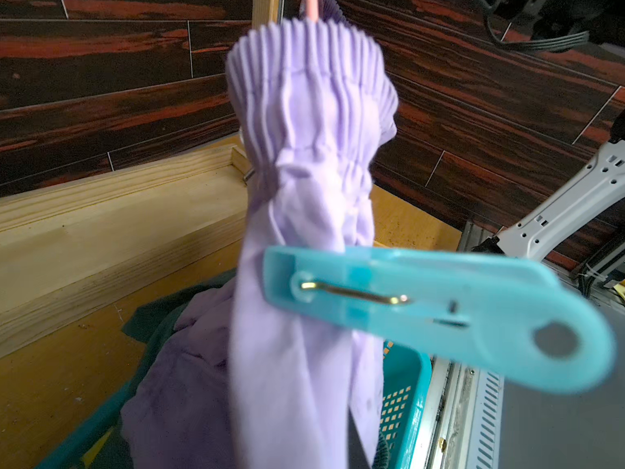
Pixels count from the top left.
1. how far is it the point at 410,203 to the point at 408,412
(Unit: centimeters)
About 61.2 cm
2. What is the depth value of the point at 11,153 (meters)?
About 0.465 m
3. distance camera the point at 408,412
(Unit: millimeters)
About 305 mm
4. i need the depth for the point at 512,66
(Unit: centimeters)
About 56.1 cm
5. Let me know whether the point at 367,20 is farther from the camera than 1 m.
No
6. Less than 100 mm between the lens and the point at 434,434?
No
